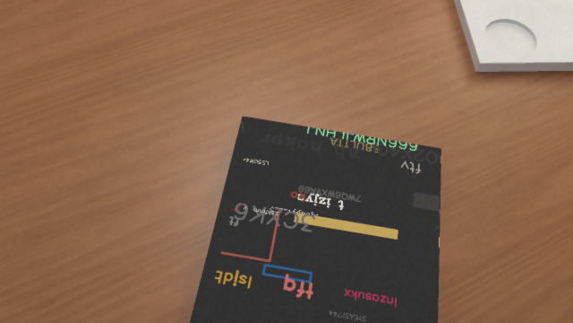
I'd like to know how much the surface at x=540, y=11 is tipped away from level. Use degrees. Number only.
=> 0
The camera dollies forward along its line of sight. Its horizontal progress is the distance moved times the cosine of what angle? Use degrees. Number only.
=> 57
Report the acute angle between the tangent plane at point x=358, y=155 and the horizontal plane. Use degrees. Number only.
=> 0
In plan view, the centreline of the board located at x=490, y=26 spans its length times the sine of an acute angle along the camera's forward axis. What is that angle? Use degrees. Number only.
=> 86
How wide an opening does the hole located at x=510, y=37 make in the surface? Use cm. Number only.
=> 5
